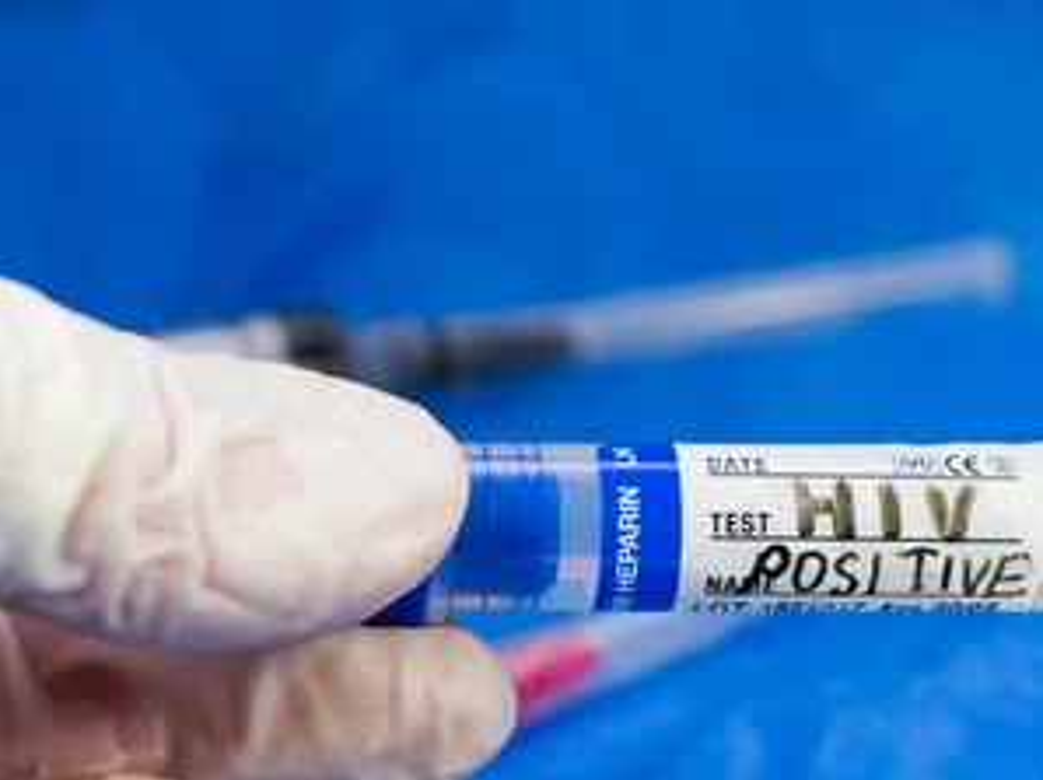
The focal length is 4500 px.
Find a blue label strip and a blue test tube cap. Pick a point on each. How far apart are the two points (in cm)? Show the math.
Blue label strip: pixel (638, 526), depth ≈ 34.0 cm
Blue test tube cap: pixel (495, 550), depth ≈ 34.3 cm
Gap across the image ≈ 1.1 cm
Depth gap = 34.3 - 34.0 = 0.3 cm
Total distance = √(gap across the image² + depth gap²) = √(1.1² + 0.3²) = 1.1 cm
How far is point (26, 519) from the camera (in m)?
0.309
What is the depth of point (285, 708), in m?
0.349
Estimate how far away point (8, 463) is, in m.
0.306
